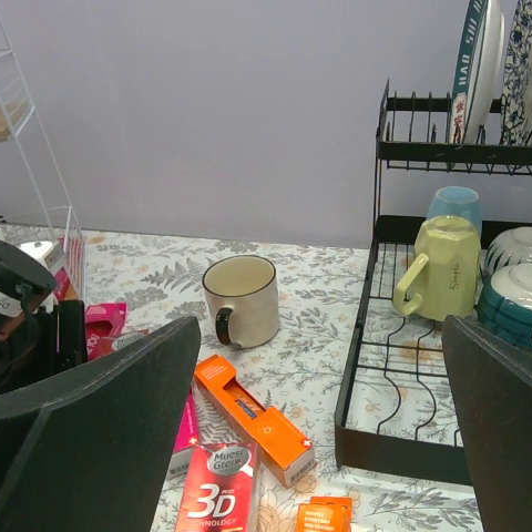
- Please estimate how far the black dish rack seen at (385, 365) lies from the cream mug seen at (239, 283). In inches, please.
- around 8.1 in
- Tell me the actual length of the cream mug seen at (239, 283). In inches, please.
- around 4.6 in
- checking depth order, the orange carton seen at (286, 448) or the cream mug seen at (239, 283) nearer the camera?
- the orange carton
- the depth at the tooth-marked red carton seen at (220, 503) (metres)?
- around 0.341 m
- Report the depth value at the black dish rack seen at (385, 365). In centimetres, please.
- around 50.2 cm
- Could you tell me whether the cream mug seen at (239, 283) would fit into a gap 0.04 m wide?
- no
